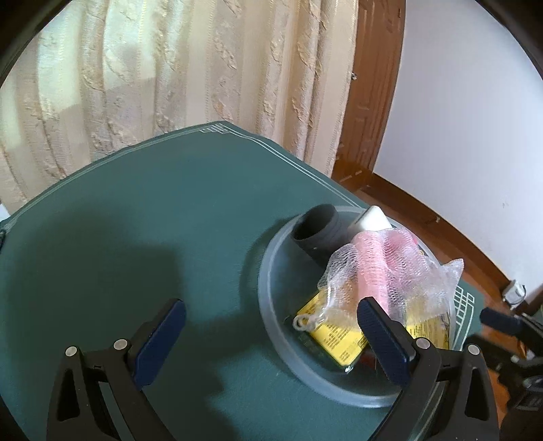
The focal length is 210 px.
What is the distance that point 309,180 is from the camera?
0.353 metres

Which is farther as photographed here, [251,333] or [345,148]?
[345,148]

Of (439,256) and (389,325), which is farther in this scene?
(439,256)

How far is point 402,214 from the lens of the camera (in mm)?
1544

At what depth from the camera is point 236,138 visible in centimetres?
46.0

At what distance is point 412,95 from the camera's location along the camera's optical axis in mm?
1085

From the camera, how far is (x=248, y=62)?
44.9 cm

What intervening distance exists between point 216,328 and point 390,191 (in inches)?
74.98

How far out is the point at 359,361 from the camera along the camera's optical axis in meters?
0.140

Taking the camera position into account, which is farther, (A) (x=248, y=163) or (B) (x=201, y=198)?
(A) (x=248, y=163)

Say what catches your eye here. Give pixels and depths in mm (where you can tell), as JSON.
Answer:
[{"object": "yellow box", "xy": [331, 334], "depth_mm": 142}, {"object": "white block", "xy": [372, 219], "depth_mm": 206}, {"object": "clear round plastic bowl", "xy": [272, 326]}, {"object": "dark grey tube", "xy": [317, 227]}, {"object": "green mat", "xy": [153, 217], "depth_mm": 257}]

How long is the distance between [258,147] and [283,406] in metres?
0.451

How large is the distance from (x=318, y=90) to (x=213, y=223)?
0.582 m

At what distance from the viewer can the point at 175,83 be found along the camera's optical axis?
0.388 meters

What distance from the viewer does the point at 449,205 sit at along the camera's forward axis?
4.149 feet

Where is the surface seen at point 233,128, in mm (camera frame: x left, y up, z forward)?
(108, 294, 513)

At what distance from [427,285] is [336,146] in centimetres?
74.4

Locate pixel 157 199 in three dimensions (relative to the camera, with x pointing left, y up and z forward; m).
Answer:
(0.174, 0.056, 0.283)
